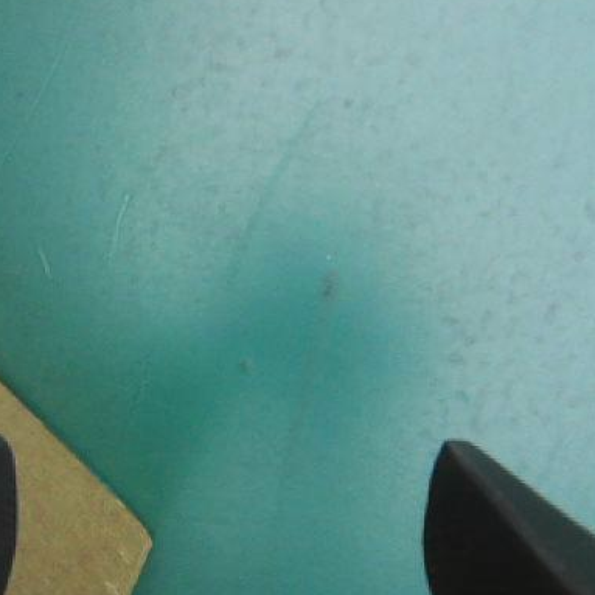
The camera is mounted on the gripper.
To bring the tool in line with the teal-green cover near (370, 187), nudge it right.
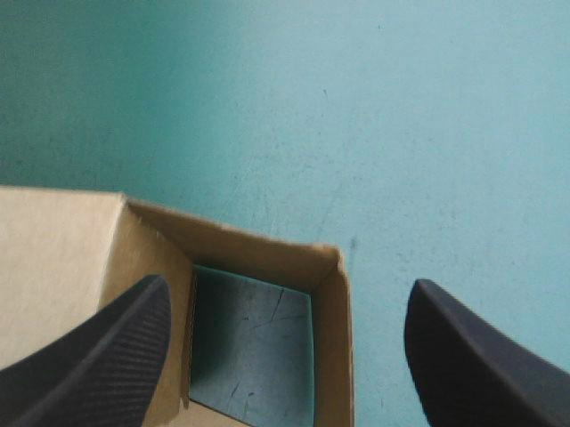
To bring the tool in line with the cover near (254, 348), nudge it left.
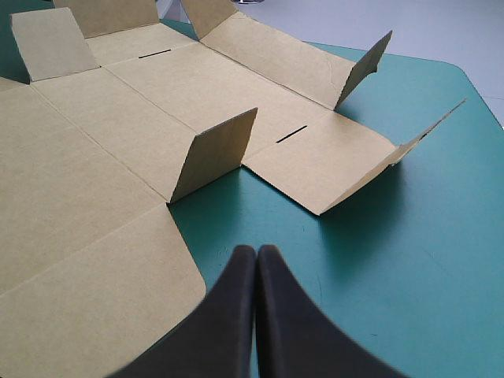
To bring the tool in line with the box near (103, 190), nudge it left.
